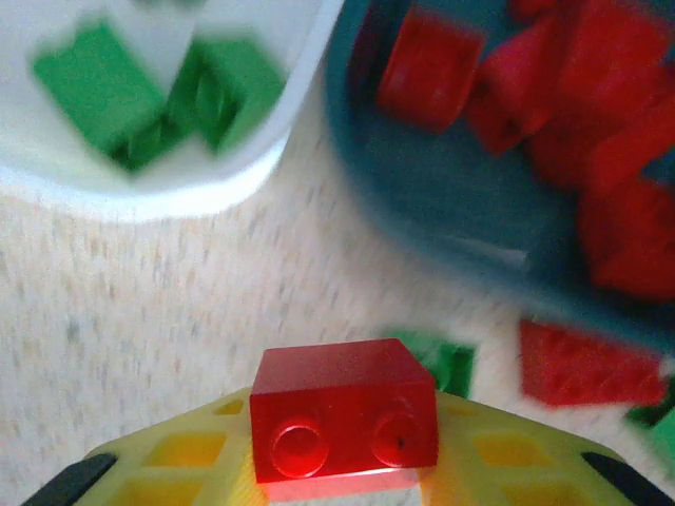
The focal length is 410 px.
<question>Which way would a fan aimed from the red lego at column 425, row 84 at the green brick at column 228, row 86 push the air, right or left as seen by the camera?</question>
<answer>Left</answer>
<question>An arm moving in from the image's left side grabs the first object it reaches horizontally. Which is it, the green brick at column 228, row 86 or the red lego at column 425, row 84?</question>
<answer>The green brick</answer>
